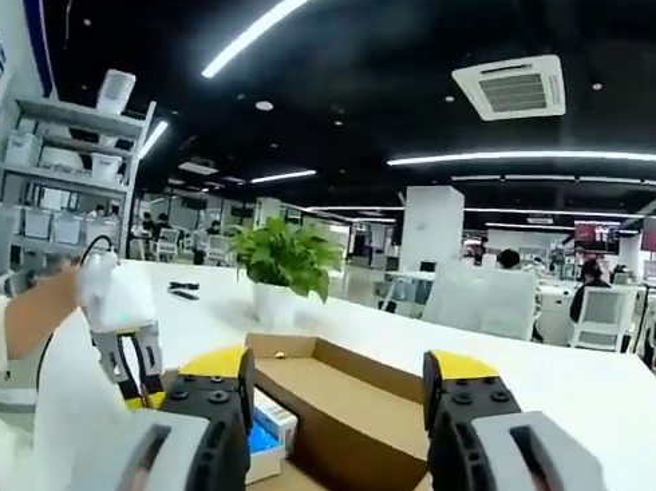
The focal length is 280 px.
pixel <560, 339> camera distance	1.98 meters
line length pixel <355, 64> to pixel <454, 301>	2.15 meters
pixel <355, 64> distance from lens	2.15 meters
